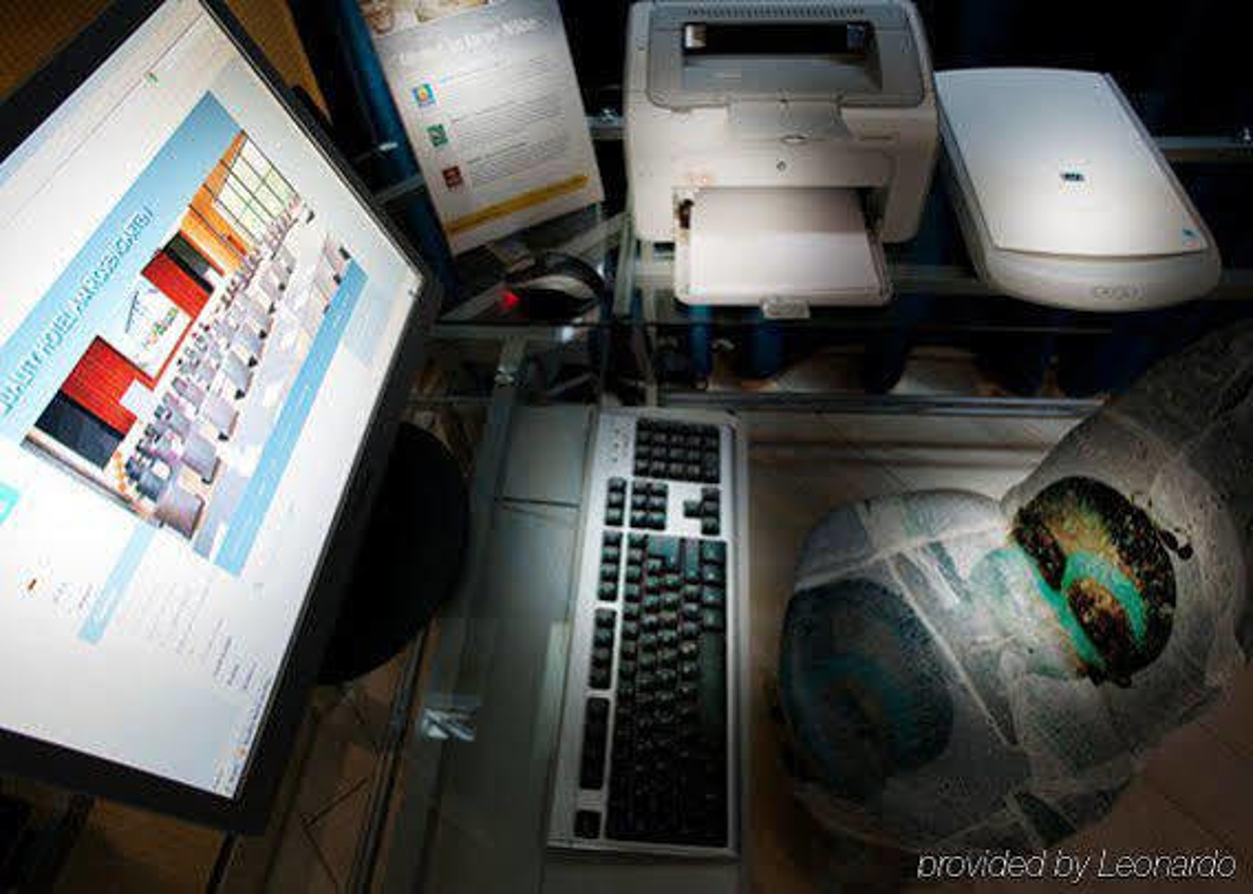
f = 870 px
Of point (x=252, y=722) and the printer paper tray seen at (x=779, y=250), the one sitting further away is the printer paper tray seen at (x=779, y=250).
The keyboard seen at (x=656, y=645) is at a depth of 827 mm.
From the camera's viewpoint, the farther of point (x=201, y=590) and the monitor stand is the monitor stand.
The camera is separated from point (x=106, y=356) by 524 mm.
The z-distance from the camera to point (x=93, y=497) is 512 mm.
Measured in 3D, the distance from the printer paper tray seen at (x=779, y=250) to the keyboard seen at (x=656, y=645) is 443 mm.
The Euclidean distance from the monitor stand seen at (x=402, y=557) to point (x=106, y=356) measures 347 mm.
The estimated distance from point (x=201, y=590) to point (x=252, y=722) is 101 mm.
